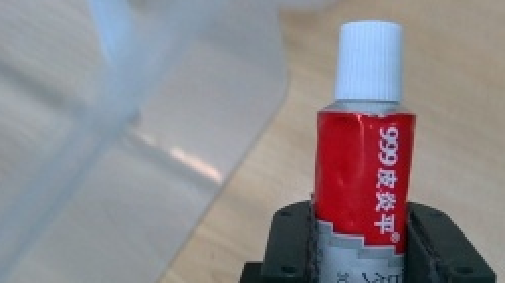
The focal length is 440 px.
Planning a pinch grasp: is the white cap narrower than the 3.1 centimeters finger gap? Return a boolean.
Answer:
true
